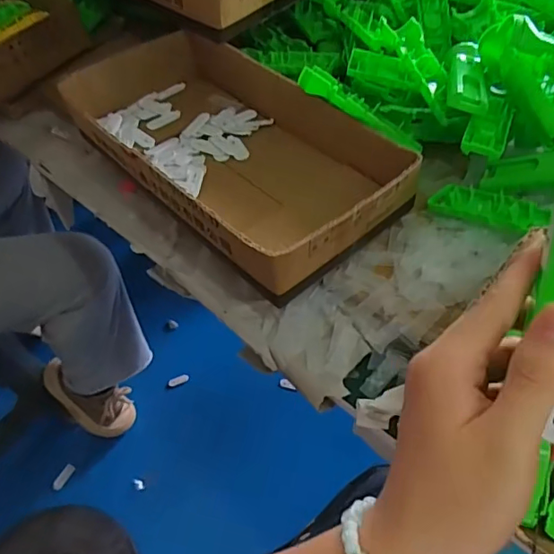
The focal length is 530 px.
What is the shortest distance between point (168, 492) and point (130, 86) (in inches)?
33.60

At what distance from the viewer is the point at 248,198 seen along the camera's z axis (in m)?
0.589

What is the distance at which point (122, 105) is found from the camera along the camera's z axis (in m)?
0.750

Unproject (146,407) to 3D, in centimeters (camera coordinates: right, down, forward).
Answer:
(-31.6, 31.6, 128.6)

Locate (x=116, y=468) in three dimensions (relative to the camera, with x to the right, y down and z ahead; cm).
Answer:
(-36.8, 44.0, 121.7)

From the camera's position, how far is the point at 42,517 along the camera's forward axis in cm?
112.4

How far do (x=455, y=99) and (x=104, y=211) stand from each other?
44.0 centimetres

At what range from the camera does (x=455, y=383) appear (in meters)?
0.215

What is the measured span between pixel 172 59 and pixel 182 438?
2.670 ft

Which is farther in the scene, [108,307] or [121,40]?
[108,307]

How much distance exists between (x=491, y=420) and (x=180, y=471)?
1.087 meters

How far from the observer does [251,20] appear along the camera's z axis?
2.430 ft

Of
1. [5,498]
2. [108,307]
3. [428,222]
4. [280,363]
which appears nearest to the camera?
[280,363]

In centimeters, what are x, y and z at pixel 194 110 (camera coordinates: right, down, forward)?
(-11.4, -23.2, 74.0)

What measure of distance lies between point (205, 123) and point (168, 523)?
2.815 feet

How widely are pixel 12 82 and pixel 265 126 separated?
0.383 metres

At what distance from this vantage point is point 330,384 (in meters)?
0.496

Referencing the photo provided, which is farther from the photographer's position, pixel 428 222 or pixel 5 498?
pixel 5 498

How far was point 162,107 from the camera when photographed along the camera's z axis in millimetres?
746

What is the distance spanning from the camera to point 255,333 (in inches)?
21.34

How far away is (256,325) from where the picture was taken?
54.5 centimetres

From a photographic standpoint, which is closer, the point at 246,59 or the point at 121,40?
the point at 246,59

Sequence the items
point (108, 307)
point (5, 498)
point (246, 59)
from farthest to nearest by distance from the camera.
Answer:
point (5, 498) → point (108, 307) → point (246, 59)
